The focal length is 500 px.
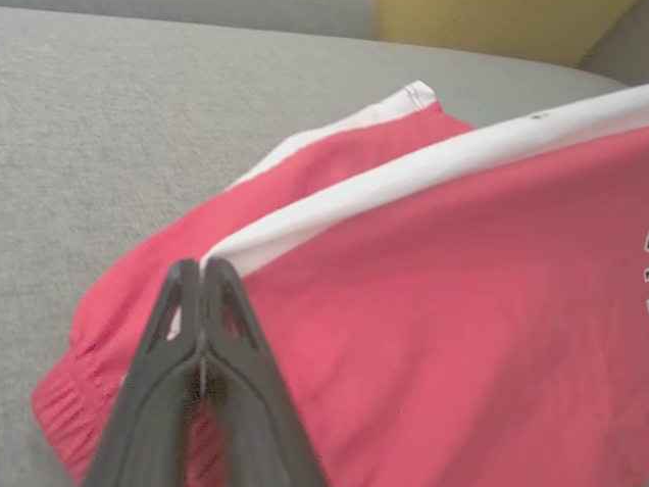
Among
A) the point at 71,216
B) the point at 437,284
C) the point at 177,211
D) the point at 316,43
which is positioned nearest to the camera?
the point at 437,284

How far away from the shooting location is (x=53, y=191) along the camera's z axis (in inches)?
7.31

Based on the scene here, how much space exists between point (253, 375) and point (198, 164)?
17.4 cm

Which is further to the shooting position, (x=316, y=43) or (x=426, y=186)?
(x=316, y=43)

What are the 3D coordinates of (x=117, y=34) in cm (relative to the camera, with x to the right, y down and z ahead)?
(-12.7, -13.2, 28.8)

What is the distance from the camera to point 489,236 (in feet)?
0.572

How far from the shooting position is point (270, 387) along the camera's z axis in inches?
2.90

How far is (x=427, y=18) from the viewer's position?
0.645 metres

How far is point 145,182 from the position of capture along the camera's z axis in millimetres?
211

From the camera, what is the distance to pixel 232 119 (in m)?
0.266

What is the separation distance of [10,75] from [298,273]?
0.656 ft

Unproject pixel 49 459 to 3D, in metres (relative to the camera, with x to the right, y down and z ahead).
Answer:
(-0.079, 0.064, 0.133)

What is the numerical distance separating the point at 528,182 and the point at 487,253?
2.6 cm

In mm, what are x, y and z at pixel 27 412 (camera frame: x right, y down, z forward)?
(-89, 52, 136)

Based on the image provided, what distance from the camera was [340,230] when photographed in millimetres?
134

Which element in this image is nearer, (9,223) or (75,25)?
(9,223)

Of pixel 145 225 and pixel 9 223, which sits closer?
pixel 9 223

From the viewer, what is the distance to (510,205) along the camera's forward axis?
176 mm

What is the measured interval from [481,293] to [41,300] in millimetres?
146

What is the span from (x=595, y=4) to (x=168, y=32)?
0.595 m

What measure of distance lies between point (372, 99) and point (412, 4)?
1.229 feet

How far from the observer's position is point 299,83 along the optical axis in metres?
0.324

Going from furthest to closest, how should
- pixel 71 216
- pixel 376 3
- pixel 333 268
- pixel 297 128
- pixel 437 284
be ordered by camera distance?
pixel 376 3 > pixel 297 128 > pixel 71 216 > pixel 437 284 > pixel 333 268
